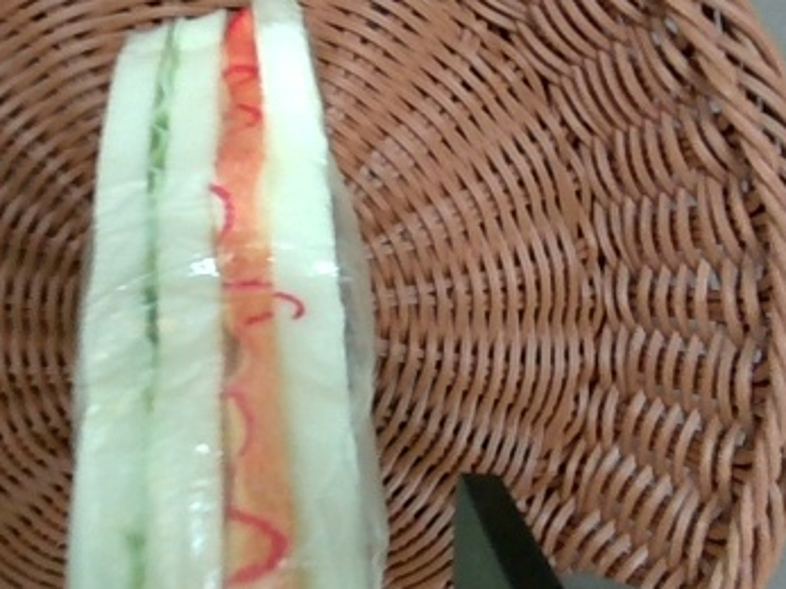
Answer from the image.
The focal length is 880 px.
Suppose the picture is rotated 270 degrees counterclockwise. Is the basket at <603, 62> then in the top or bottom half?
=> bottom
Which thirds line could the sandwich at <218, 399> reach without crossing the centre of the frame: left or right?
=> left
